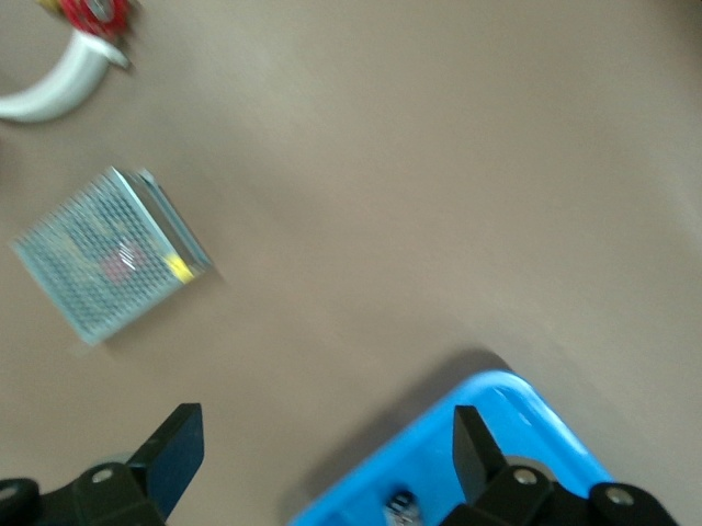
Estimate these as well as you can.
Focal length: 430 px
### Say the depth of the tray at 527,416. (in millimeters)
About 373 millimetres.

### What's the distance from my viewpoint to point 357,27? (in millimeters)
About 345 millimetres.

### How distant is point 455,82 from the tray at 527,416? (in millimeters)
About 293 millimetres.

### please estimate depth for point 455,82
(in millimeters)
About 348 millimetres.

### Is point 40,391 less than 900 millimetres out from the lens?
Yes.

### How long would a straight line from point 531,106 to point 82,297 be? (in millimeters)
About 400 millimetres.

